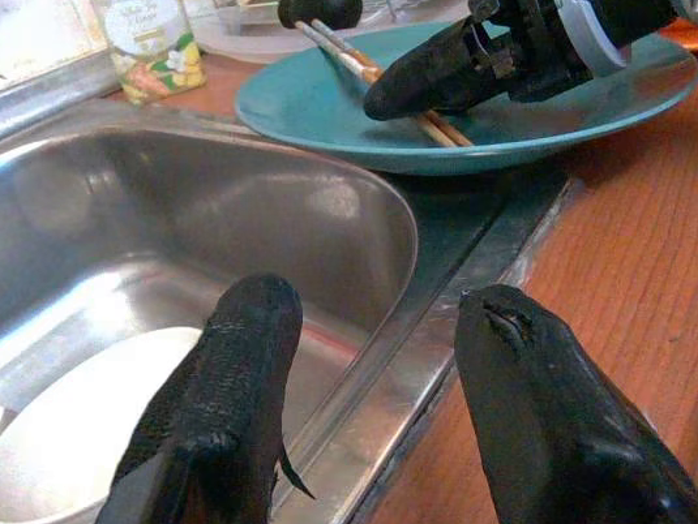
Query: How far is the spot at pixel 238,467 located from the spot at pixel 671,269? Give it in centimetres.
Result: 19.5 centimetres
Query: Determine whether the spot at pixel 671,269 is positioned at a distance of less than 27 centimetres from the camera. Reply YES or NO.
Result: YES
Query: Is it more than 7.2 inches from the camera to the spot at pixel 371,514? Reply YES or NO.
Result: NO
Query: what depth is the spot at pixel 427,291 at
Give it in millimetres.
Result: 207 millimetres
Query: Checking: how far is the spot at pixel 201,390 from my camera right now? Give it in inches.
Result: 2.6 inches
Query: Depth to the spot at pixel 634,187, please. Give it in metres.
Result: 0.245 metres
